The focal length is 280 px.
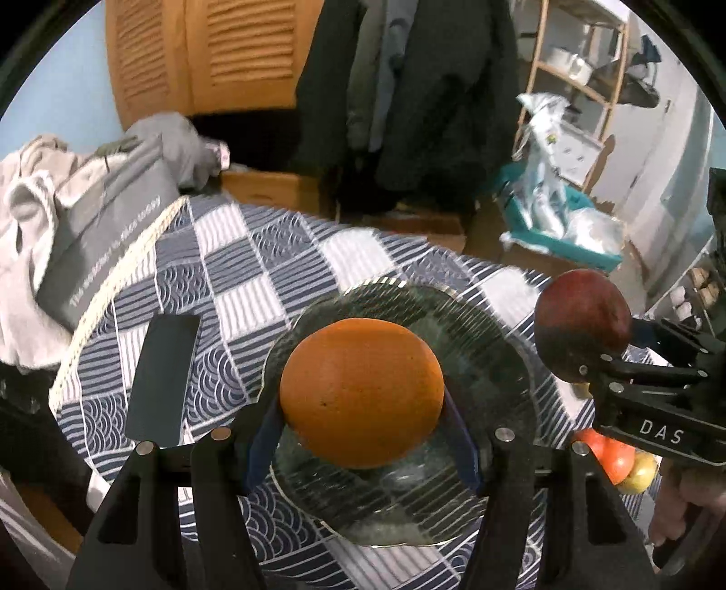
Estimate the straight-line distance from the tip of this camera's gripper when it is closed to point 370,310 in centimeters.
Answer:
18.0

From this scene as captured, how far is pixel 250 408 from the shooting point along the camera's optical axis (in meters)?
0.083

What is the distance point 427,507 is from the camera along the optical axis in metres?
0.198

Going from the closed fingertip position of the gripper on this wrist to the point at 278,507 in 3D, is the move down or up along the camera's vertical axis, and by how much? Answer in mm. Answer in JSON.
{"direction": "down", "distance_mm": 135}

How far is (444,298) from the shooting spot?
0.282m

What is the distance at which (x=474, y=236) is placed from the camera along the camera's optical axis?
2.198ft

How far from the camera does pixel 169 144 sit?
0.456 metres

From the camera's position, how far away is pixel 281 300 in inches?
12.09

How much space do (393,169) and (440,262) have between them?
26.9cm

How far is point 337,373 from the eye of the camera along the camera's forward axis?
8.6cm

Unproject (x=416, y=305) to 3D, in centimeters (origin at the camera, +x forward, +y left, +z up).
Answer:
(30.6, -6.2, 0.0)

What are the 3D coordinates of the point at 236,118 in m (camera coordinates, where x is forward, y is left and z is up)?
(0.635, 0.373, 0.563)

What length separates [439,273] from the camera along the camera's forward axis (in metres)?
0.335

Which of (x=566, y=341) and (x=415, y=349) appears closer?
(x=415, y=349)

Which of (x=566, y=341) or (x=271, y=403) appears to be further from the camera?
(x=566, y=341)

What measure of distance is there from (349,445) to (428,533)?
0.191 meters

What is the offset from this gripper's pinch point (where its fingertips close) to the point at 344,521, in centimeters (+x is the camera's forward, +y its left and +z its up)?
(5.4, 1.4, -14.8)

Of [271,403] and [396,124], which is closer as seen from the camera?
[271,403]

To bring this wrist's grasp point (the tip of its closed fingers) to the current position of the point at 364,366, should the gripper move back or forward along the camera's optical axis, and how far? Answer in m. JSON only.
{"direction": "back", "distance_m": 0.044}

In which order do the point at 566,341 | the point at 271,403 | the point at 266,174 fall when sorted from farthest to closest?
the point at 266,174
the point at 566,341
the point at 271,403

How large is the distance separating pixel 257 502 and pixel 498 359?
259mm

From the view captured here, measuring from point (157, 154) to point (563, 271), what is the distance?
0.848m

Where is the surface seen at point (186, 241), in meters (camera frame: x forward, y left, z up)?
(0.341, 0.254, 0.094)

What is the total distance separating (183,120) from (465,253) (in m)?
0.853

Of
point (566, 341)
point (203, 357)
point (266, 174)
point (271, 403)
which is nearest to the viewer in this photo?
point (271, 403)

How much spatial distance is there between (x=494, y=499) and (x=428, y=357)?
0.056 metres

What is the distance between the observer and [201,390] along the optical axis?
9.48 inches
